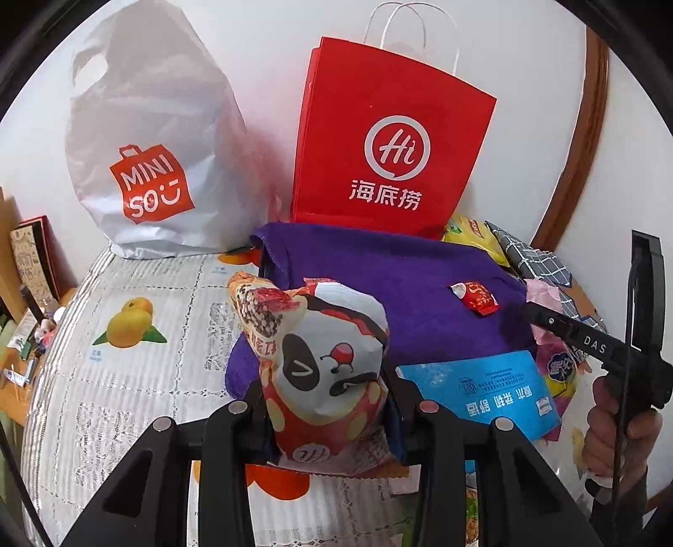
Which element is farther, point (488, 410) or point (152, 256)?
point (152, 256)

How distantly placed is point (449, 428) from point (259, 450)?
0.056 metres

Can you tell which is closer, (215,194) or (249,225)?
(215,194)

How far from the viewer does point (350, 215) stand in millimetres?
323

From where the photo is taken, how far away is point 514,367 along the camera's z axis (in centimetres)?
17.0

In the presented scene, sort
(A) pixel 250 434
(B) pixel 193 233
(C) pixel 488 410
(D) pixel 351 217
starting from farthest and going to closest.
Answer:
(D) pixel 351 217
(B) pixel 193 233
(C) pixel 488 410
(A) pixel 250 434

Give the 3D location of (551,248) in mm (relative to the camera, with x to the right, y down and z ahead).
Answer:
(624, -126, 528)

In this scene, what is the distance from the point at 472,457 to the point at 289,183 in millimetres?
408

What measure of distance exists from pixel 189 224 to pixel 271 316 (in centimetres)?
23.5

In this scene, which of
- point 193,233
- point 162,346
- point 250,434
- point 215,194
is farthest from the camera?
point 193,233

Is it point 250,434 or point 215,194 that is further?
point 215,194

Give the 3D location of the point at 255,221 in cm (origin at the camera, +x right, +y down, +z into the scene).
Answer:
(-9.3, -8.6, 29.9)

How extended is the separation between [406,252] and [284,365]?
0.316m

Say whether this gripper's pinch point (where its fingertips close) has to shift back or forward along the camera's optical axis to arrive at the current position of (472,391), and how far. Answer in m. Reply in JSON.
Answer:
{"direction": "forward", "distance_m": 0.019}

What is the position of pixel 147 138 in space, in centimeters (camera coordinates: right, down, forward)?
(-16.8, -14.1, 15.9)

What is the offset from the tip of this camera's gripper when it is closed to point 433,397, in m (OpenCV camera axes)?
(0.064, 0.031, 0.014)

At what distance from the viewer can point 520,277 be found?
39.7 cm

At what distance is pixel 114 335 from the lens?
0.183 meters

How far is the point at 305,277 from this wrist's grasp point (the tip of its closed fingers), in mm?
168

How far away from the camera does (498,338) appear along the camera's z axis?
0.270m

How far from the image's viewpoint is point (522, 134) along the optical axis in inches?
14.23

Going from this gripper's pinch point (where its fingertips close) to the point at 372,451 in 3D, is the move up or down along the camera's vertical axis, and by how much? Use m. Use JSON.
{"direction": "down", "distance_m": 0.025}

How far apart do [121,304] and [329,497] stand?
0.881 feet

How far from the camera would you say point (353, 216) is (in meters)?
0.324

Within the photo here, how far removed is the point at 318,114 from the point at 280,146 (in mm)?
134

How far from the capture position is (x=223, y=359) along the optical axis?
20.0 centimetres

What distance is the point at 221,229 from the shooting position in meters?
0.272
